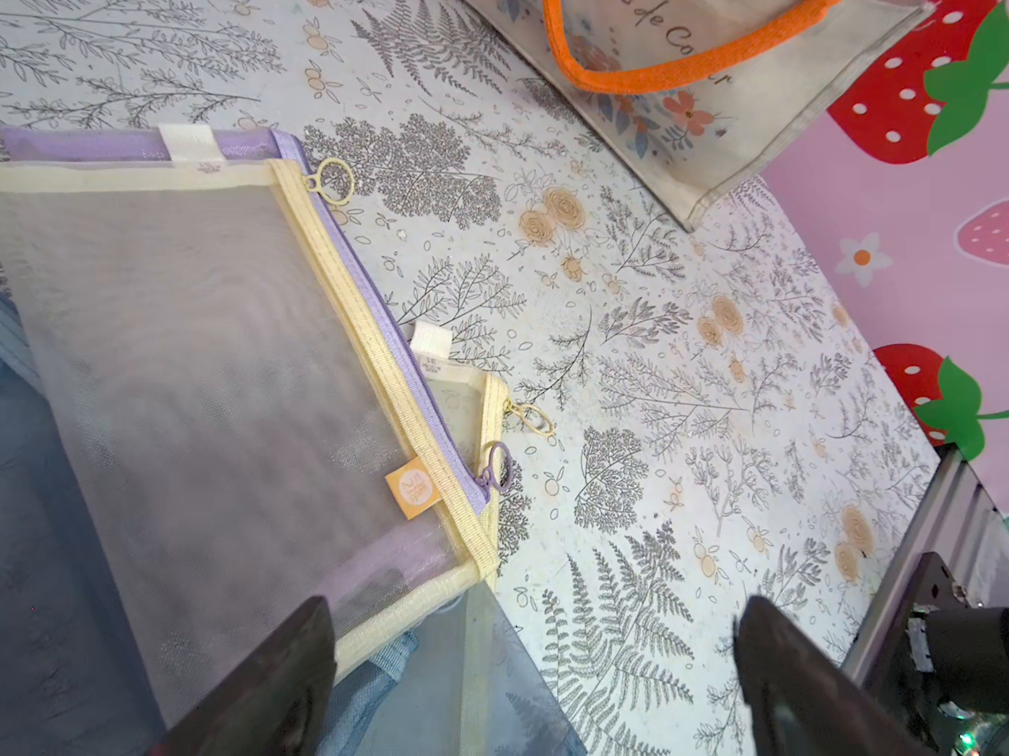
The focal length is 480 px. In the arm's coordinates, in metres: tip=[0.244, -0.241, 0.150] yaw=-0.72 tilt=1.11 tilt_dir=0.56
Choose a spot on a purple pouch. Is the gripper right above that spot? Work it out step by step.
Purple pouch: pixel (28, 144)
Spot straight below the gripper: (390, 640)
Offset right in the picture: about -0.179 m
Offset up in the picture: about 0.170 m
Picture right, in the arm's axes = (cos(yaw), sin(yaw)) = (cos(-0.72), sin(-0.72)) = (0.752, -0.659)
Picture up, in the arm's axes = (-sin(yaw), cos(yaw)) = (0.659, 0.752)
Move = offset right * picture right + offset up * picture up = -0.179 * (0.752, -0.659) + 0.170 * (0.659, 0.752) = (-0.023, 0.246) m
New position = tip + move = (0.244, -0.241) + (-0.023, 0.246) = (0.221, 0.005) m
Distance to move = sqrt((-0.023)^2 + 0.246^2) = 0.247 m
Lined up (within 0.02 m)? 0.247 >= 0.02, so no
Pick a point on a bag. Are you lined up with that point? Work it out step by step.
Bag: pixel (701, 47)
Spot straight below the gripper: (390, 640)
Offset right in the picture: about 0.121 m
Offset up in the picture: about 0.305 m
Picture right, in the arm's axes = (cos(yaw), sin(yaw)) = (cos(-0.72), sin(-0.72)) = (0.752, -0.659)
Picture up, in the arm's axes = (-sin(yaw), cos(yaw)) = (0.659, 0.752)
Move = offset right * picture right + offset up * picture up = 0.121 * (0.752, -0.659) + 0.305 * (0.659, 0.752) = (0.292, 0.150) m
New position = tip + move = (0.244, -0.241) + (0.292, 0.150) = (0.536, -0.091) m
Distance to move = sqrt(0.292^2 + 0.150^2) = 0.328 m
Lined up (within 0.02 m)? 0.328 >= 0.02, so no
